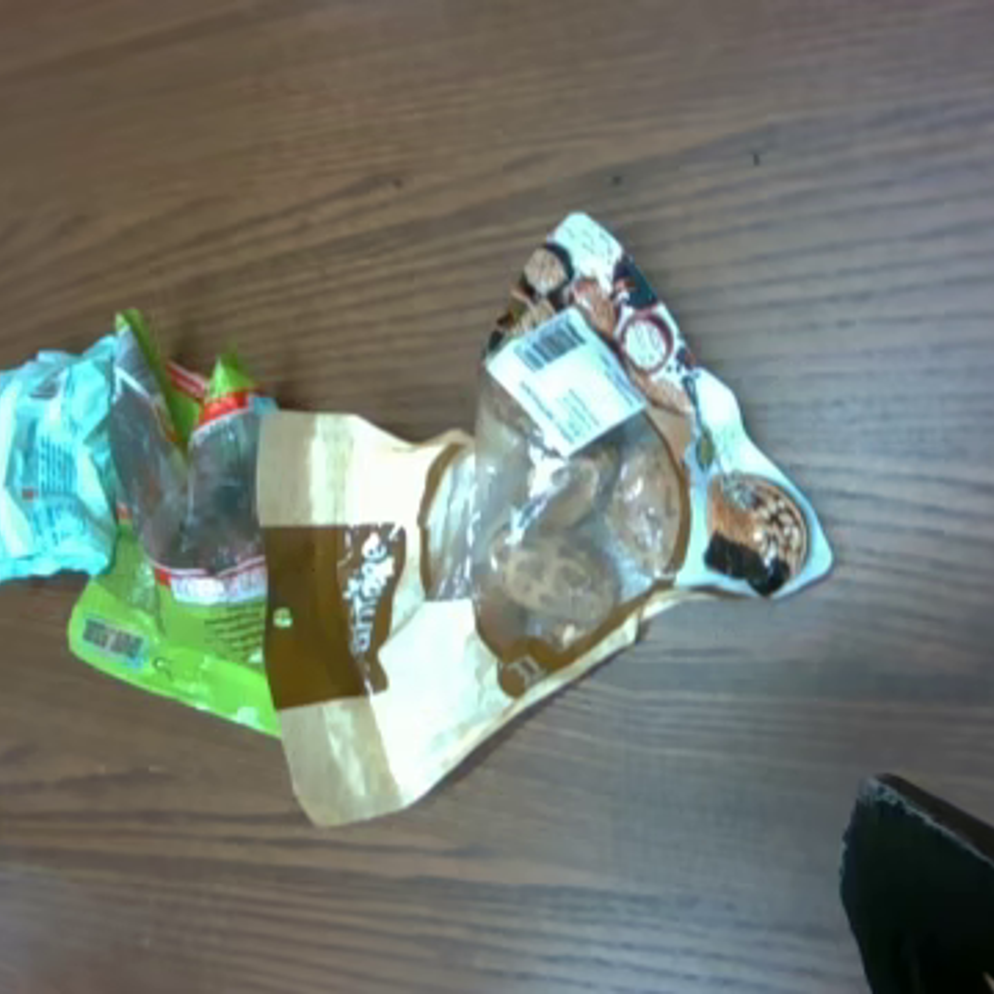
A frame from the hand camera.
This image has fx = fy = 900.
Taking leftward in the camera view as positive, is the sideways position of the white printed label located at (x=559, y=371) minus that of the gripper positive or negative?
[a] positive
[b] negative
b
If the green snack bag located at (x=172, y=611) had to be moved to sit on the centre marker, should it go right or left?
[a] right
[b] left
a
